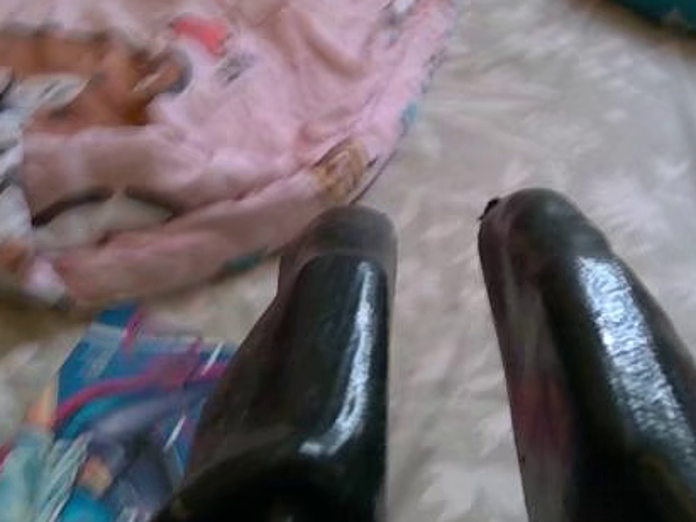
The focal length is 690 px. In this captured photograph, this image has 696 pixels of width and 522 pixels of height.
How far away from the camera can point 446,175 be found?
54.9cm

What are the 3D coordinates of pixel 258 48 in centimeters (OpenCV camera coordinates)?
(-8.0, -18.8, 59.8)

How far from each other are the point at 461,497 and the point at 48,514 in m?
0.194

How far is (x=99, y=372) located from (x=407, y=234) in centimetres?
22.6

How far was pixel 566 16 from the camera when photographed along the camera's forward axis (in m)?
0.799

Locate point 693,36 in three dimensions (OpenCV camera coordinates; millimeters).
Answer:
(440, -286, 809)

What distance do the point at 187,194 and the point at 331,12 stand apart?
0.334 m

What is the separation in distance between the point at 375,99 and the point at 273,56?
0.098 m

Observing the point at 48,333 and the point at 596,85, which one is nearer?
the point at 48,333

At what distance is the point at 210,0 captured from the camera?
64.1cm

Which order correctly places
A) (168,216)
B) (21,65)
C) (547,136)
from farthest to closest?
(547,136) → (21,65) → (168,216)

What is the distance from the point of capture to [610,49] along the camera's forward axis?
29.72 inches

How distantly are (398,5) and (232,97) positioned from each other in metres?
0.269

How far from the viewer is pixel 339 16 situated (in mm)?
671

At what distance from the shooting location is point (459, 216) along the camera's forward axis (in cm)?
51.7

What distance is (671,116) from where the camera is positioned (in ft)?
2.201

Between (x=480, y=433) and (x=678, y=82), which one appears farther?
(x=678, y=82)

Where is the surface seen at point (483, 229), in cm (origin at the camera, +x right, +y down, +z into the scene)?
(2.0, -0.5, 10.1)

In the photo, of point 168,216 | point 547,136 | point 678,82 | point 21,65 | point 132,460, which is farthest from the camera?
point 678,82

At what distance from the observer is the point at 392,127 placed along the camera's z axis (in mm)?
562

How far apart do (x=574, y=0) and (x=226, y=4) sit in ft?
1.502

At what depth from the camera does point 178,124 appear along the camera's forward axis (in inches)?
19.07

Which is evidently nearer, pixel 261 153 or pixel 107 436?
pixel 107 436
